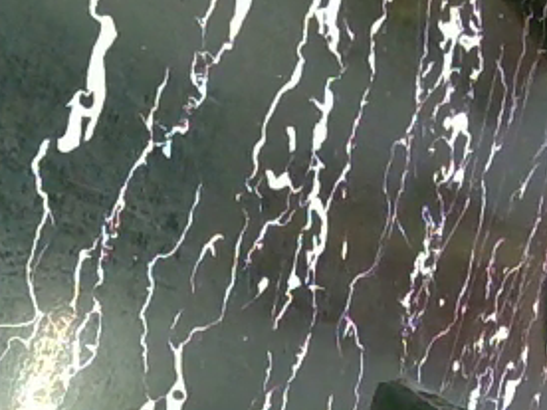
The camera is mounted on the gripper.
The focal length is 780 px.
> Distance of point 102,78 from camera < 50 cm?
yep
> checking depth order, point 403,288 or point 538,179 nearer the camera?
point 403,288
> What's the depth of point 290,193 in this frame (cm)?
about 36.6 cm
